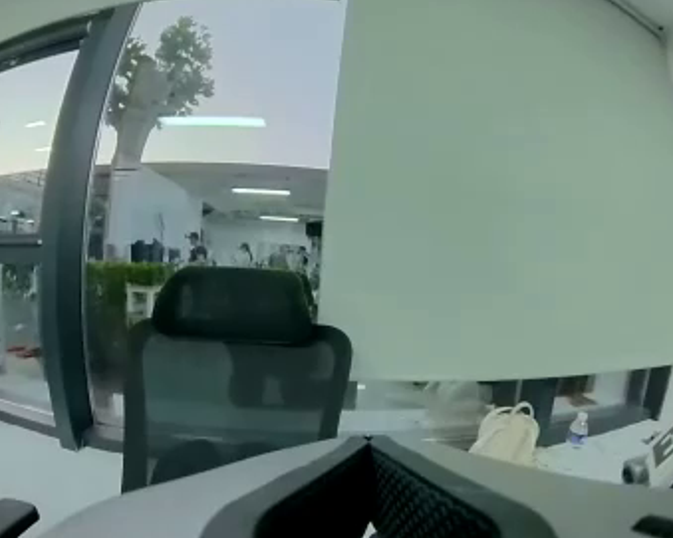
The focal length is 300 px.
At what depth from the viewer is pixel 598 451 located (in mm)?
769

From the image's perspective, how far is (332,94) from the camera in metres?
0.805

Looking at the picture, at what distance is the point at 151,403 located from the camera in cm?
57.5

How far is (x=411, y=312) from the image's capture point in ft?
2.590

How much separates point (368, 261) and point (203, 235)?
50.0 cm

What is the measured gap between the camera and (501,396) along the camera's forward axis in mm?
1046

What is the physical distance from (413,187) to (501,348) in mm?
546

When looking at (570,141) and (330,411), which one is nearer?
(330,411)

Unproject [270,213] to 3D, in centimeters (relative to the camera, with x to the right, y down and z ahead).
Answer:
(-18.9, -16.1, 86.0)

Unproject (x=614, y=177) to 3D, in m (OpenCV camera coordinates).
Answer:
(1.034, -0.371, 0.845)

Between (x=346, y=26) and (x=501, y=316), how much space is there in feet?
3.278

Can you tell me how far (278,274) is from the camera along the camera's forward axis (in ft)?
2.291

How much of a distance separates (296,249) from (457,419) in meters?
0.910

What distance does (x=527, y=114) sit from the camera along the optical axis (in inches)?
32.25

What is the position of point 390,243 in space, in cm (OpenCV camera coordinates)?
(14.2, -7.0, 78.8)

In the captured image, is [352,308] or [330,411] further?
[352,308]

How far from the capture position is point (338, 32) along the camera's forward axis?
80.0cm

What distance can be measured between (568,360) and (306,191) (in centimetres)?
102.7

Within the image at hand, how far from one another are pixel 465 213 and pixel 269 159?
57.3 centimetres

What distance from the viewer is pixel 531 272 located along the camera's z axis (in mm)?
814

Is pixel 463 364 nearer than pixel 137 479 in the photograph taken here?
No
